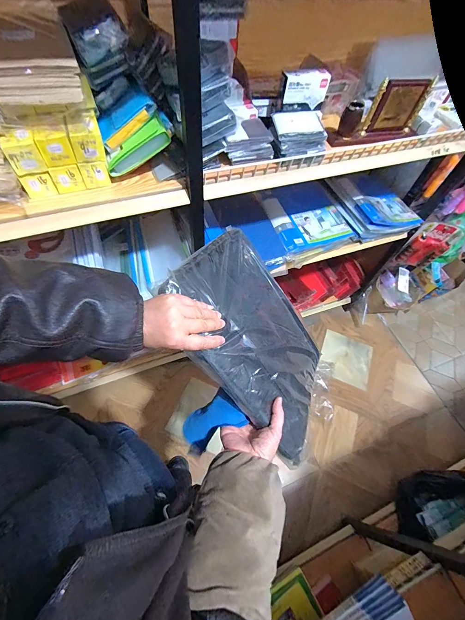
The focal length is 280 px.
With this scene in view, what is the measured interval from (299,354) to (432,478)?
98.2cm

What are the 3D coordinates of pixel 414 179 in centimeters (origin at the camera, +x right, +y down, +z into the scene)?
(70.6, -50.5, 107.5)

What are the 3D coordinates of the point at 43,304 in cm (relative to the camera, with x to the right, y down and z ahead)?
(-20.0, -0.6, 29.1)

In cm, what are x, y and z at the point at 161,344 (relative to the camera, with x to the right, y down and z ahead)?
(-9.2, 4.5, 35.9)

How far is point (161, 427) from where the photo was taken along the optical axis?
46.91 inches

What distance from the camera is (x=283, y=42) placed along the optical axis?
2.250ft

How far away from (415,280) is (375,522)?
1.181 metres

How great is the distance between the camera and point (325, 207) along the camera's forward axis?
1004 millimetres

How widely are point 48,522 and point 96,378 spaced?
112.8 centimetres

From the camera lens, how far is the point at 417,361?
56.75 inches

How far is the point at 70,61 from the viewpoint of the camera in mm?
424

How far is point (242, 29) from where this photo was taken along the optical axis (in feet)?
2.028

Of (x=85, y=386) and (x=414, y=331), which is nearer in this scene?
(x=85, y=386)

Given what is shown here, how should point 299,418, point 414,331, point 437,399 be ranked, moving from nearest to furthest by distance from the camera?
point 299,418, point 437,399, point 414,331

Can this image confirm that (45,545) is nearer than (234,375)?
Yes

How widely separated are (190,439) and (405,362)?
1.346 m

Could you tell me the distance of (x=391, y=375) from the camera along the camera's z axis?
1.396 meters

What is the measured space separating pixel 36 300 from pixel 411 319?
5.731 ft

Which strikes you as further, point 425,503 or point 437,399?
point 437,399

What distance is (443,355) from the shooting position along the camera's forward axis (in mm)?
1458

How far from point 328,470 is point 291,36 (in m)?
1.442

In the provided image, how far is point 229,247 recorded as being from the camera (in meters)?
0.549

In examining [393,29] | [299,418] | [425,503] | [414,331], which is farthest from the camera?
[414,331]
